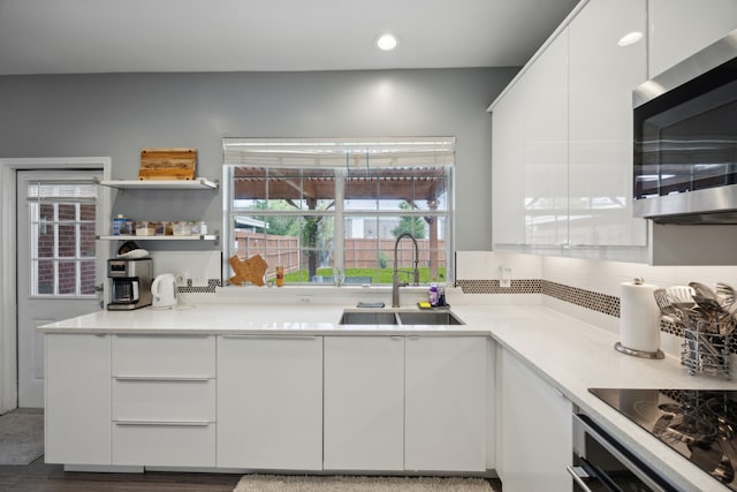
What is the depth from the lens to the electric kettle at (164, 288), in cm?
242.0
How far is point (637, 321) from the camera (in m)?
1.38
